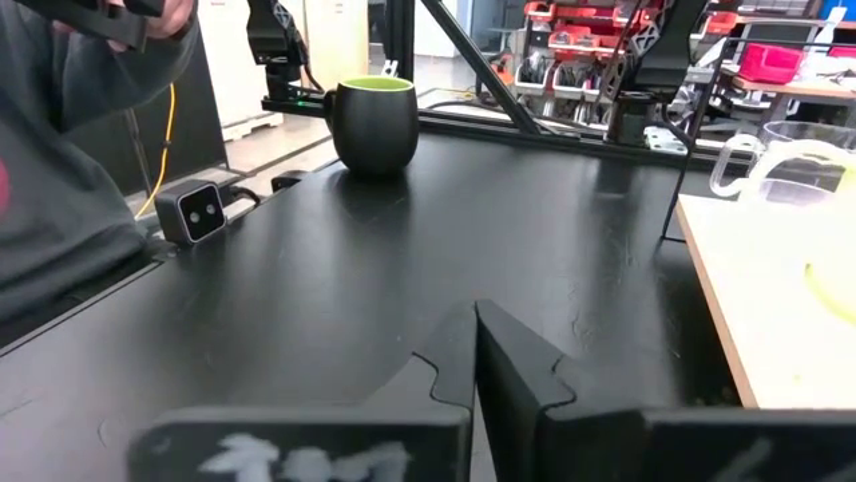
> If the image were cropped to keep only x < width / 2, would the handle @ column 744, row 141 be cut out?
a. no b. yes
b
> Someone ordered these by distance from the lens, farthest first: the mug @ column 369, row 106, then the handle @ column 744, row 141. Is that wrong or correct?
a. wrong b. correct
b
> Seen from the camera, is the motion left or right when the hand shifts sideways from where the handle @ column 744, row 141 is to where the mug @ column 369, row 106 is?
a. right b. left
b
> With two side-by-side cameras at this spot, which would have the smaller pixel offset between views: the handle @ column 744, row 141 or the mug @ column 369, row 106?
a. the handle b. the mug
b
